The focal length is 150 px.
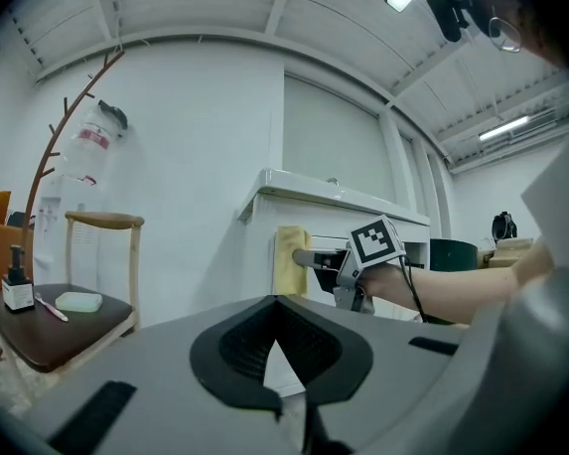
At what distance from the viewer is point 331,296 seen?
40.6 cm

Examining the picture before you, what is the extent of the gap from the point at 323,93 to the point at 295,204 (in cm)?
196.8

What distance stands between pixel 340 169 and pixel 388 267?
130.3 centimetres

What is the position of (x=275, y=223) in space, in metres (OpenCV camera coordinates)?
(-0.021, -0.011, 0.358)

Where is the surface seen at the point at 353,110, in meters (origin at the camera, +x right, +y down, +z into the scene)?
(0.949, -1.548, 1.608)

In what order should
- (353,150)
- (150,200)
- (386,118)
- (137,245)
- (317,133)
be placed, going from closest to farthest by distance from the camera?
(137,245) < (150,200) < (317,133) < (353,150) < (386,118)

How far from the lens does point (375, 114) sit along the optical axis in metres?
1.829

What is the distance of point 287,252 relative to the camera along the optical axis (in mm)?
320

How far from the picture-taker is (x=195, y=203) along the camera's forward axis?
72.5cm

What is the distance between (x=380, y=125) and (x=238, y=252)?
8.694 feet

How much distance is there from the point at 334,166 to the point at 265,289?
1.285 meters

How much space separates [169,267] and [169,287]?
4.25 inches

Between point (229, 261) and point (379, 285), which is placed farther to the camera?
point (229, 261)

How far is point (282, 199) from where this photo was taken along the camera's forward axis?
14.62 inches

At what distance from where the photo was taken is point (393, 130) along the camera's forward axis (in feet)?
5.634

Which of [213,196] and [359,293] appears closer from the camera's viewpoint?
[359,293]

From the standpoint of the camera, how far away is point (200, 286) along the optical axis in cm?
69.4

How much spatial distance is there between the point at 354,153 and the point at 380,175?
0.461m

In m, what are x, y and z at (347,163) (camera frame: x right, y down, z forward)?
(0.626, -0.627, 1.361)

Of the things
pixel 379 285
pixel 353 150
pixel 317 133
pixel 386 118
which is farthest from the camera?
pixel 386 118

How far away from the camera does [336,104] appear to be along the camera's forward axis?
1.490m

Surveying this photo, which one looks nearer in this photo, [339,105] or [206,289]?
[206,289]

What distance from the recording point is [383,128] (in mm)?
1794
